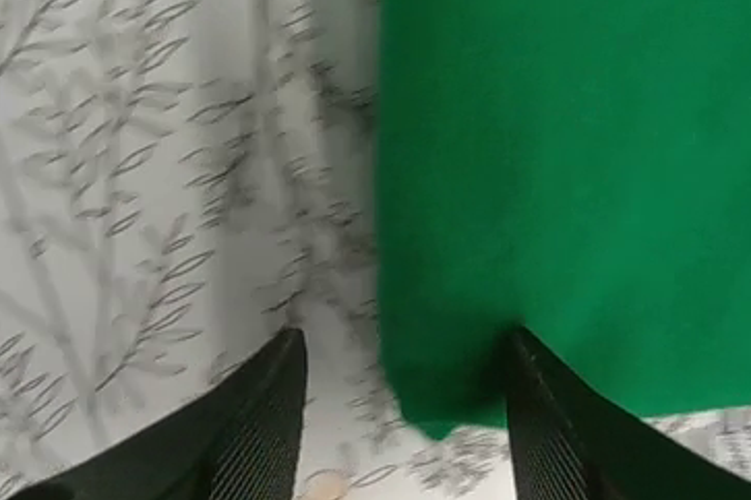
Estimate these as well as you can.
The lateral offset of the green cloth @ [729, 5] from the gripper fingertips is 5.4 centimetres right.
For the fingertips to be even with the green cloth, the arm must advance 3.5 centimetres.
